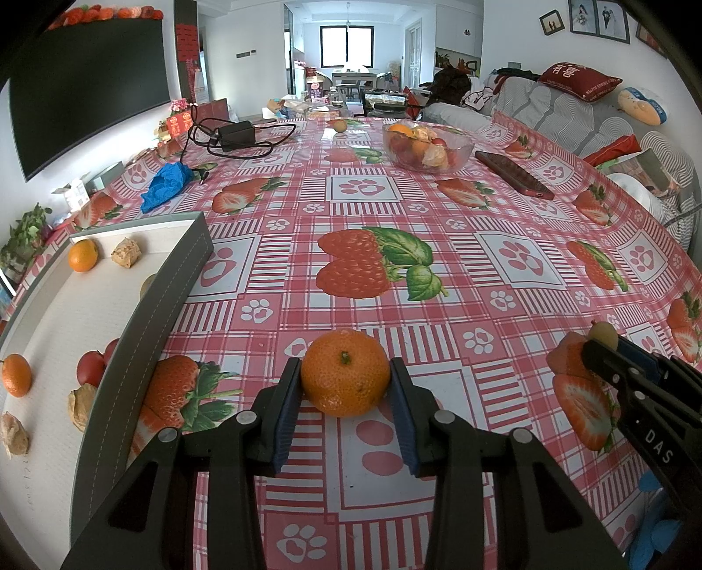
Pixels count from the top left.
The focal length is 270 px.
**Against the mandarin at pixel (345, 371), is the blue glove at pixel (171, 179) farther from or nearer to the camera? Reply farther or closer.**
farther

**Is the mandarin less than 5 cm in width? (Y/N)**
Y

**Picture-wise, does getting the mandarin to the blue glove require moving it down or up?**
up

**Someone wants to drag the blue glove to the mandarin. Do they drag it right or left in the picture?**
right

